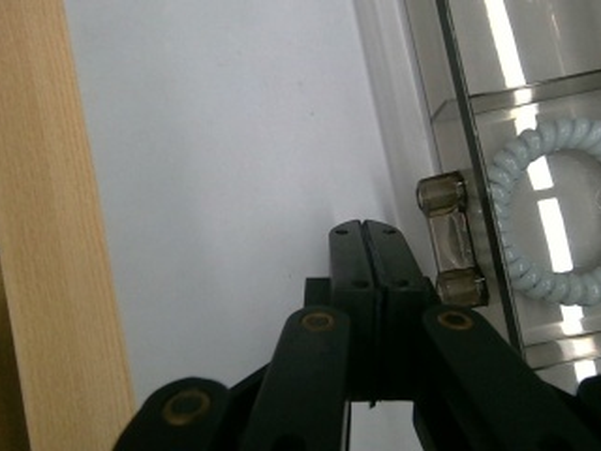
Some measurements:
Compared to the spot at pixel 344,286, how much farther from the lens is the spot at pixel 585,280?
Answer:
1.6 inches
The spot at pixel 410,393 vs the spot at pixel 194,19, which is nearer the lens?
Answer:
The spot at pixel 410,393
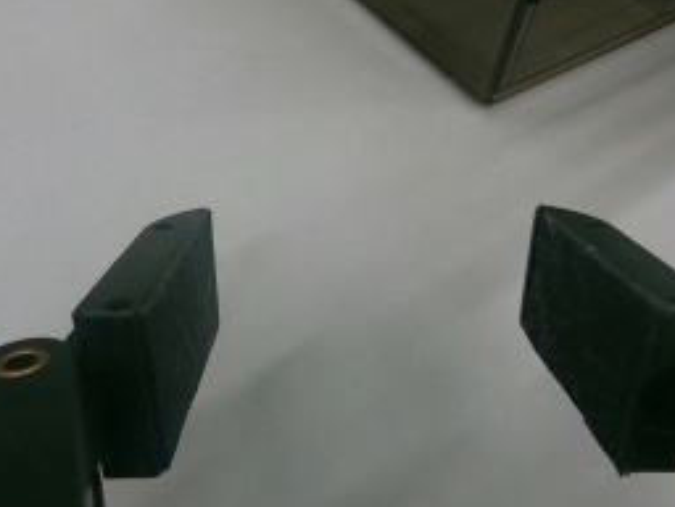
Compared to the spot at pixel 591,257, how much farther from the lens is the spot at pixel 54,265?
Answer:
2.0 inches
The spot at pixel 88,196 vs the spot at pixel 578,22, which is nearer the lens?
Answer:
The spot at pixel 88,196
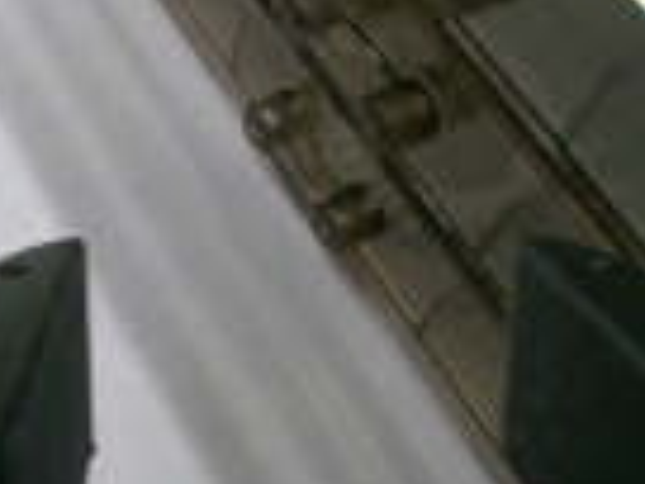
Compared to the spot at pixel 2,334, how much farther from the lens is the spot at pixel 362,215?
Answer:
5.1 inches
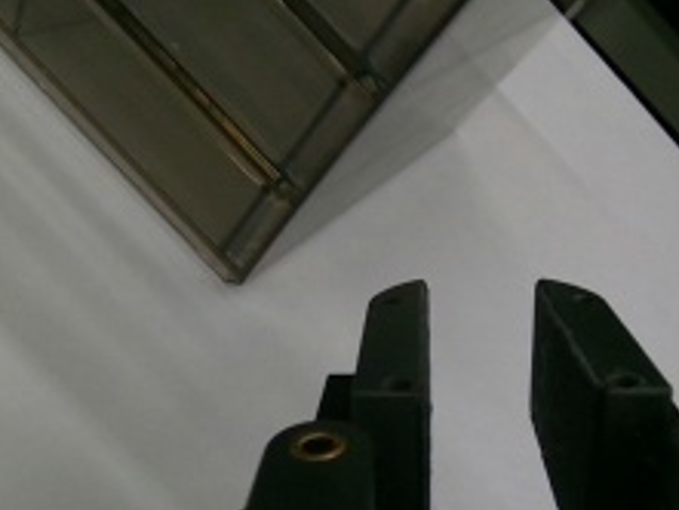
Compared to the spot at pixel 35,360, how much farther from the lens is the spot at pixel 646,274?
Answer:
5.8 inches
